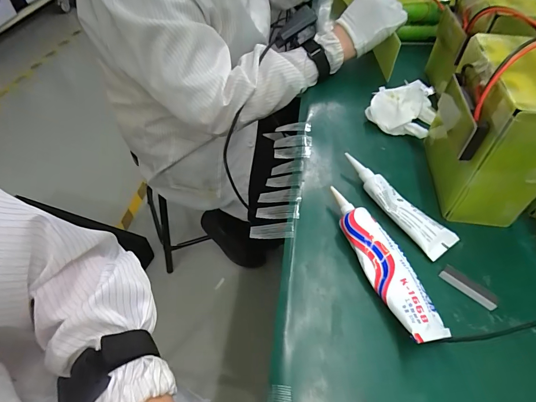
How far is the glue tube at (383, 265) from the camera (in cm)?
32.8
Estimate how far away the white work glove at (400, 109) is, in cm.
49.6
